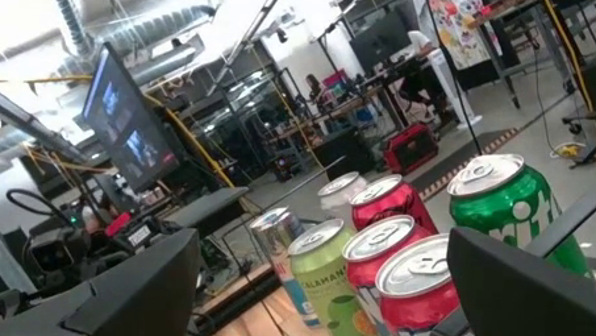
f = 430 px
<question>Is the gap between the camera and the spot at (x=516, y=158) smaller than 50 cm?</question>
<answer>yes</answer>
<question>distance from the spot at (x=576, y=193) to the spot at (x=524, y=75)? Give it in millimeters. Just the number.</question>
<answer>2510</answer>
